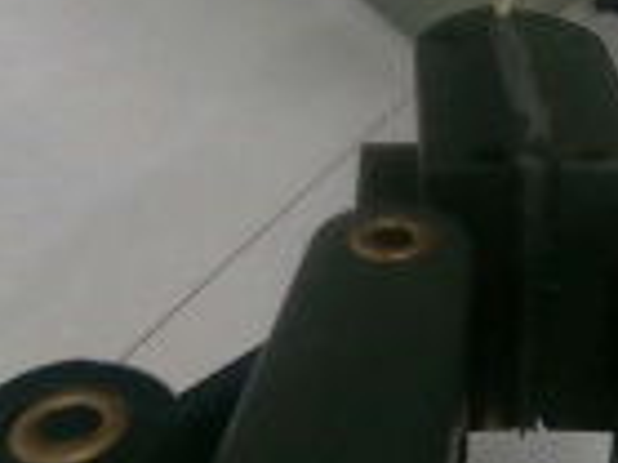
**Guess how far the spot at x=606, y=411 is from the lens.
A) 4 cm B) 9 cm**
B

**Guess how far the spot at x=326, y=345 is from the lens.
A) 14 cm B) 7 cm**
B

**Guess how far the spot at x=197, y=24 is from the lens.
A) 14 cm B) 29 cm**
A

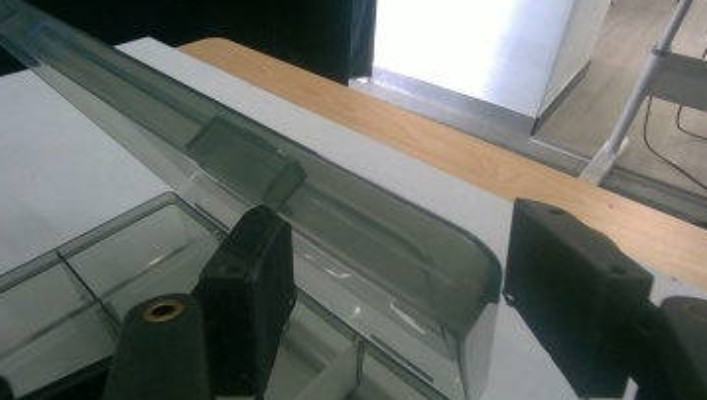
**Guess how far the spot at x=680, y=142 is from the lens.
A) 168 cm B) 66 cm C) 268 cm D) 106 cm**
A

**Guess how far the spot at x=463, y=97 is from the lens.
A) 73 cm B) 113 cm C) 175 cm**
C

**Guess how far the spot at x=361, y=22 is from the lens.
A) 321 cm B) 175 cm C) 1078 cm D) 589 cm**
B

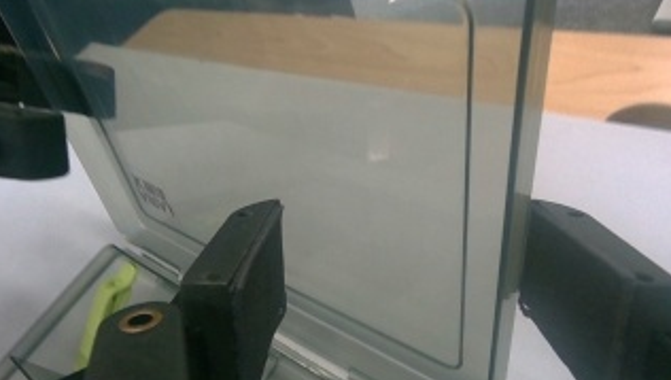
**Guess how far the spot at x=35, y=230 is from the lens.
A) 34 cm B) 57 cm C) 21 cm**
A

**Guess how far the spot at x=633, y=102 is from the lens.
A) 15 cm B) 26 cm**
B

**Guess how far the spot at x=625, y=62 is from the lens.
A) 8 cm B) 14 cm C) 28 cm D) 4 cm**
C

